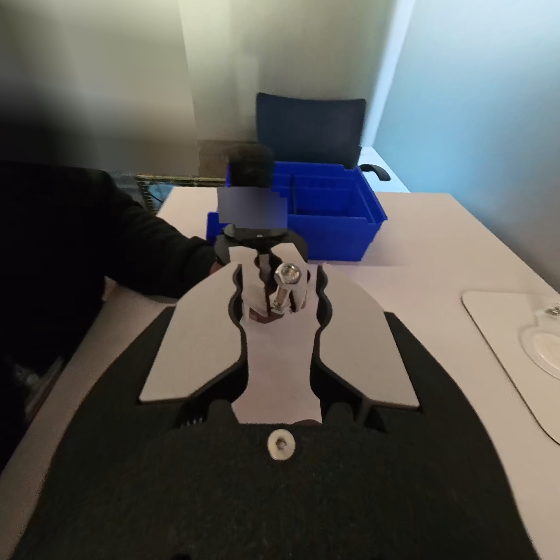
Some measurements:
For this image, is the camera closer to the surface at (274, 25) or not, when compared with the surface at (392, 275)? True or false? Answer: False.
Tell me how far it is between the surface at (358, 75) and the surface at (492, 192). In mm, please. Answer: The distance is about 870 millimetres.
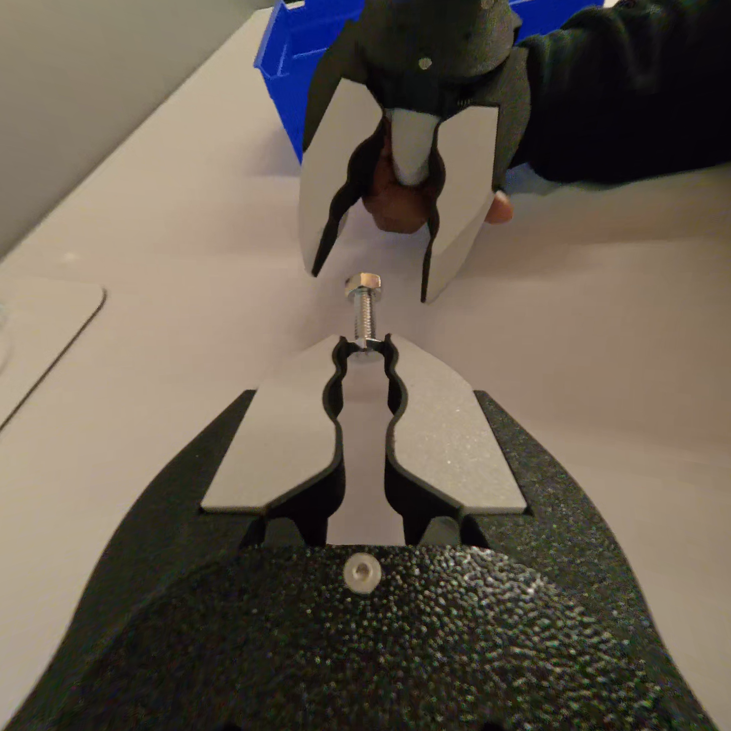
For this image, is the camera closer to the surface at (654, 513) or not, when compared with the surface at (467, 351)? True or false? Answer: True.
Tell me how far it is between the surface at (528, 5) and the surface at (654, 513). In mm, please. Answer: The distance is about 359 millimetres.
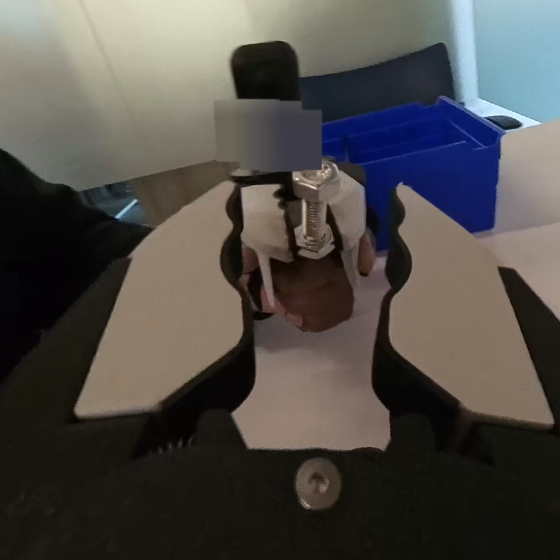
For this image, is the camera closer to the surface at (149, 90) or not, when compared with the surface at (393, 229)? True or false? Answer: False.
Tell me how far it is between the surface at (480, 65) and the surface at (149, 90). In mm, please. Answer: The distance is about 1062 millimetres.
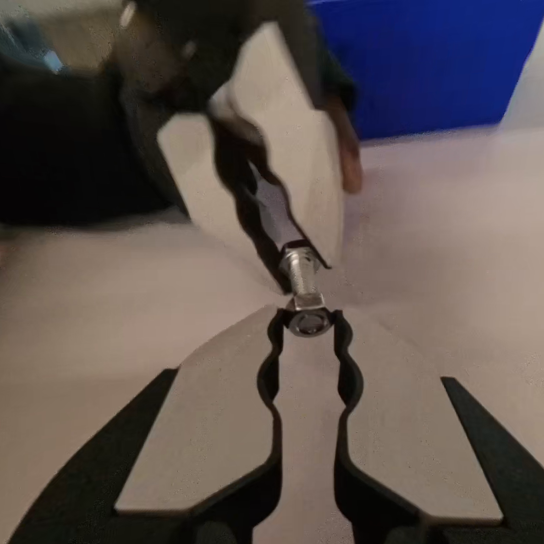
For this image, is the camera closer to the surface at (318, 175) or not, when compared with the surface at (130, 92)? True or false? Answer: True.
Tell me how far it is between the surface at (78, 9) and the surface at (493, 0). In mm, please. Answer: The distance is about 1292 millimetres.
